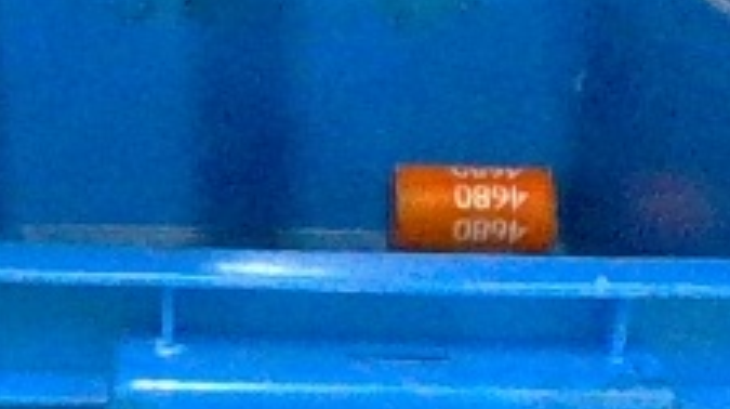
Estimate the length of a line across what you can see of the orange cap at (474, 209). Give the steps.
True span ~ 7.8 cm
Edges: (394, 209), (556, 209)
Span in pixels = 556 - 394 = 162 px
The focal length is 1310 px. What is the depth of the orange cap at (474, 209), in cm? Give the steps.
Depth = focal length * true span / span in pixels = 1310 * 7.8 / 162 = 63.1 cm
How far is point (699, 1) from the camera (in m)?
0.496
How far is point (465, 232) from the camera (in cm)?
62.8
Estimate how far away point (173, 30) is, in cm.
63.6
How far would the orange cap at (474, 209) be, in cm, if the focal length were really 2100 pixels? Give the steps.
Depth = focal length * true span / span in pixels = 2100 * 7.8 / 162 = 101.1 cm
